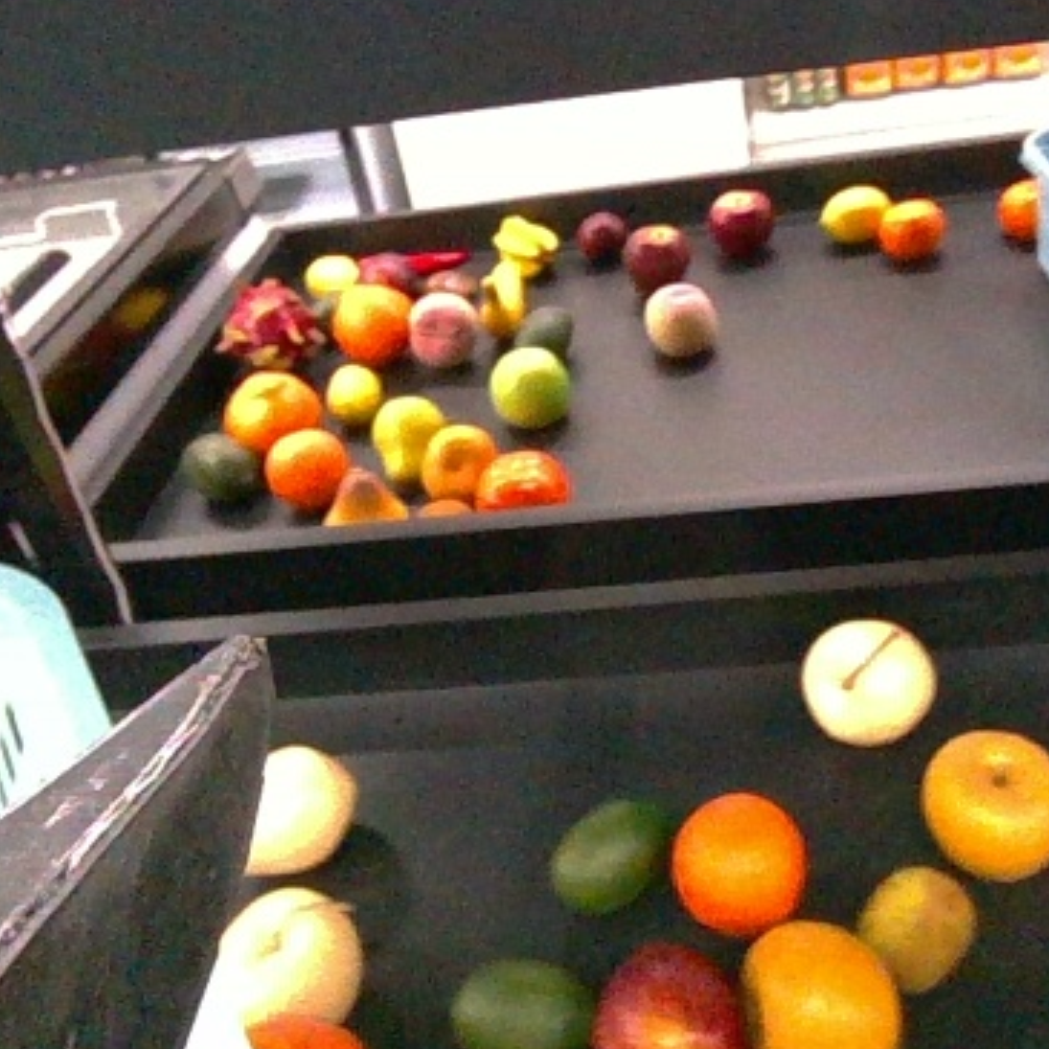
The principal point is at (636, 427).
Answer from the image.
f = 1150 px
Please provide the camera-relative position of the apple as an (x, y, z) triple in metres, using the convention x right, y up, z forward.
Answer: [0.018, -0.316, 0.603]
